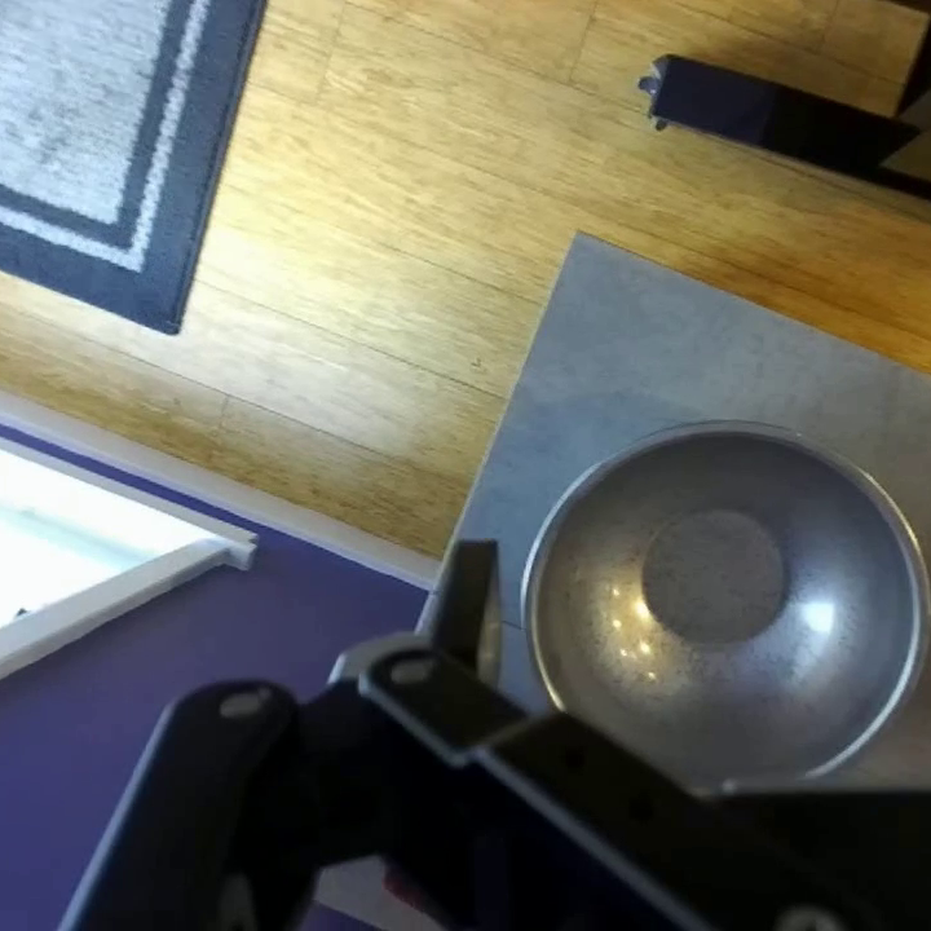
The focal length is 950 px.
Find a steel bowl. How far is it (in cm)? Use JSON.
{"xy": [726, 583], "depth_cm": 53.6}
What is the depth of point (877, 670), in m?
0.486
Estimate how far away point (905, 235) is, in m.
1.281
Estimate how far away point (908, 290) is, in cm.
129.2
